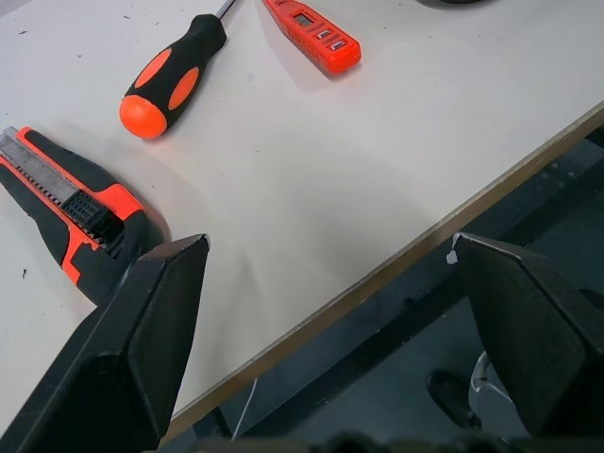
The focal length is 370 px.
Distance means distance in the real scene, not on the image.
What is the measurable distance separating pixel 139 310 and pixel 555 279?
0.251ft

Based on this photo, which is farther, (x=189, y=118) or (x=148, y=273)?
(x=189, y=118)

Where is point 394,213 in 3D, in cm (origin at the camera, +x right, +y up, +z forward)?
(3.3, 0.5, 13.2)

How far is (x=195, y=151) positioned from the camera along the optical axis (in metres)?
0.16

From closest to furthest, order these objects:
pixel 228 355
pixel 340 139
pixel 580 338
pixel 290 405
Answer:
1. pixel 580 338
2. pixel 228 355
3. pixel 340 139
4. pixel 290 405

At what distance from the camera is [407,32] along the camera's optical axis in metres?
0.17

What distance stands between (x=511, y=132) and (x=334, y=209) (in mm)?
72

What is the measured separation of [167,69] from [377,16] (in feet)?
0.35

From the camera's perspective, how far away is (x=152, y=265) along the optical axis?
0.247 feet

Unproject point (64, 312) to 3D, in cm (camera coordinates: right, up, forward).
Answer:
(-8.8, -3.1, 13.5)

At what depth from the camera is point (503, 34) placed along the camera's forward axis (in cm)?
16.0

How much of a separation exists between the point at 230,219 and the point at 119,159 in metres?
0.07

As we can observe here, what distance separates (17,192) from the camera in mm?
163

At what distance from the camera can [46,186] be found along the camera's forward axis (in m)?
0.16

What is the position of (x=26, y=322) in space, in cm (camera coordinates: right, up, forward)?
(-10.3, -3.5, 13.7)

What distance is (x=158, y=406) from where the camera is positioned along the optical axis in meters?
0.07

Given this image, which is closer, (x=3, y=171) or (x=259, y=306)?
(x=259, y=306)

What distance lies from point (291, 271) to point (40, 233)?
113 mm

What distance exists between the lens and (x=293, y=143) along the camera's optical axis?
15.5 cm

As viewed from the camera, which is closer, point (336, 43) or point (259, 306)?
point (259, 306)

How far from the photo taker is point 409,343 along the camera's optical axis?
2.609 ft

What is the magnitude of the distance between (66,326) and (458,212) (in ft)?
0.48

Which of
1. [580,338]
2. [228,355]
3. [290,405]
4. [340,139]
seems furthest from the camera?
[290,405]
